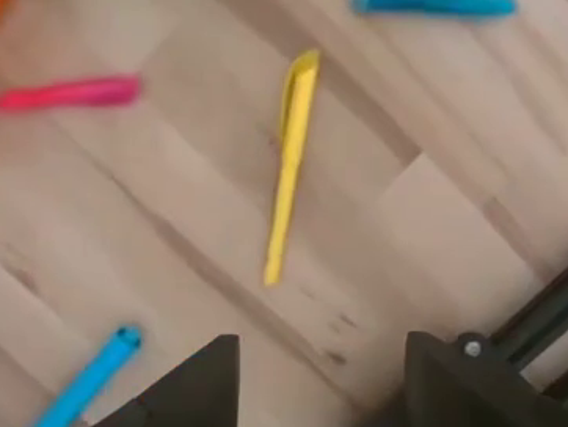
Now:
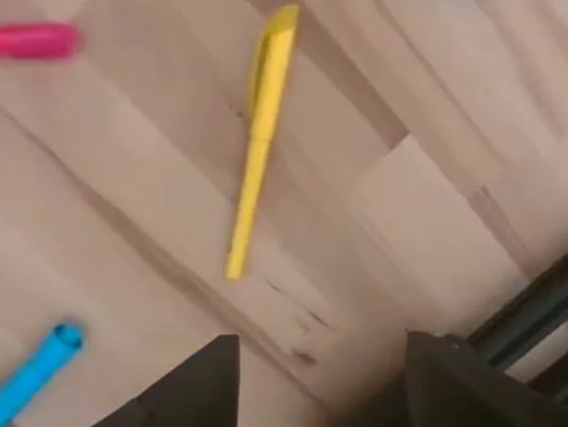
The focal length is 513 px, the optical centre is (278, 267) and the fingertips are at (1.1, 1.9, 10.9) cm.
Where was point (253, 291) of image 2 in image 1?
[289, 297]
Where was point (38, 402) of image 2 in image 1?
[102, 396]
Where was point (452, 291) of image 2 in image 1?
[470, 293]
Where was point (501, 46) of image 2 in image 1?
[499, 72]
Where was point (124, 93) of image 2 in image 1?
[179, 131]
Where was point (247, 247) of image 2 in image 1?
[281, 258]
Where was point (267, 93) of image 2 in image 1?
[294, 124]
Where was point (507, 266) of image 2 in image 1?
[521, 269]
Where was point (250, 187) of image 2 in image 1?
[282, 205]
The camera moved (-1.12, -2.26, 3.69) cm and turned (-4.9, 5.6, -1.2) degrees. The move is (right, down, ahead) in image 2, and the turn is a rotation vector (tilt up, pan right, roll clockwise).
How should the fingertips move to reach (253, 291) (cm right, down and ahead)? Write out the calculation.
In image 1: (289, 297)
Lens distortion: small
Without the rotation = (289, 297) rotated by (4.9, -5.6, 1.2) degrees = (239, 253)
Shift in y = 253 - 291 = -38 px
Pixels from centre = 253 - 267 = -14 px
Depth = (focal length * move down - pixels from centre * move ahead) / shift = (513 * (-2.26) - (-14) * 3.69) / (-38) = (-1159.38 - (-51.66)) / (-38) = -1107.72 / (-38) = 29.2 cm
Right of the camera = (x - centre x) * depth / focal length = (253 - 278) * 29.2 / 513 = -1.4 cm
Down from the camera = (y - centre y) * depth / focal length = (291 - 267) * 29.2 / 513 = 1.4 cm
Offset = (right, down, depth) - fingertips = (-1.4, 1.4, 29.2) - (1.1, 1.9, 10.9) = (-2.5, -0.5, 18.3) cm
Between the fingers? no
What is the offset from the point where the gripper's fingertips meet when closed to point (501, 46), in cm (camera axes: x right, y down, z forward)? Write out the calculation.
In image 1: (499, 72)
Lens distortion: small
Without the rotation = (499, 72) rotated by (4.9, -5.6, 1.2) degrees = (453, 33)
Shift in x = 453 - 501 = -48 px
Pixels from centre = 453 - 278 = 175 px
Depth = (focal length * move right - pixels from centre * move ahead) / shift = (513 * (-1.12) - 175 * 3.69) / (-48) = (-574.56 - 645.75) / (-48) = -1220.31 / (-48) = 25.4 cm
Right of the camera: about 11.2 cm
Down from the camera: about -11.1 cm
Offset = (right, down, depth) - fingertips = (11.2, -11.1, 25.4) - (1.1, 1.9, 10.9) = (10.1, -13.0, 14.5) cm
Between the fingers? no
